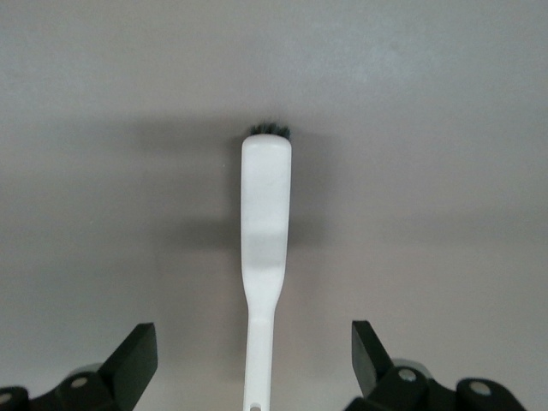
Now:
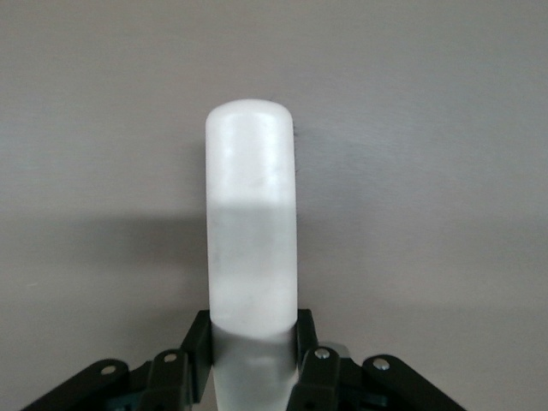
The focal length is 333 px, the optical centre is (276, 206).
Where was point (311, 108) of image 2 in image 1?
[260, 101]
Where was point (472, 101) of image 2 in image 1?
[374, 90]
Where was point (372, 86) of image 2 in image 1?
[303, 83]
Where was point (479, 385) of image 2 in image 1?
[373, 272]
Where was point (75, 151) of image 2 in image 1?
[106, 138]
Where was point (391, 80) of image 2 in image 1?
[316, 77]
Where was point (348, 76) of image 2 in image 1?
[286, 76]
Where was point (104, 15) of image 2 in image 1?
[107, 38]
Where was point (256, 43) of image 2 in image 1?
[218, 54]
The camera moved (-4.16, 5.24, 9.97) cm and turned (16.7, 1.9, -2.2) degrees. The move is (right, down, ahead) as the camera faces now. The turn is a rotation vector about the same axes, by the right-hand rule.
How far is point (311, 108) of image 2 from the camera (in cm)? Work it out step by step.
Match in image 1: (260, 101)
Lens distortion: small
Without the rotation = (260, 101) rotated by (-16.7, -1.9, 2.2) degrees = (252, 201)
Shift in y = 201 - 108 = 93 px
Pixels from centre = 201 - 206 = -5 px
Depth = (focal length × move down - pixels from centre × move ahead) / shift = (333 × 5.24 - (-5) × 9.97) / 93 = (1744.92 - (-49.85)) / 93 = 1794.77 / 93 = 19.3 cm
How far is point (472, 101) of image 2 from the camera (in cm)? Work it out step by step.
Match in image 1: (374, 90)
Lens distortion: small
Without the rotation = (374, 90) rotated by (-16.7, -1.9, 2.2) degrees = (360, 195)
Shift in x = 360 - 472 = -112 px
Pixels from centre = 360 - 276 = 84 px
Depth = (focal length × move right - pixels from centre × move ahead) / shift = (333 × (-4.16) - 84 × 9.97) / (-112) = (-1385.28 - 837.48) / (-112) = -2222.76 / (-112) = 19.8 cm
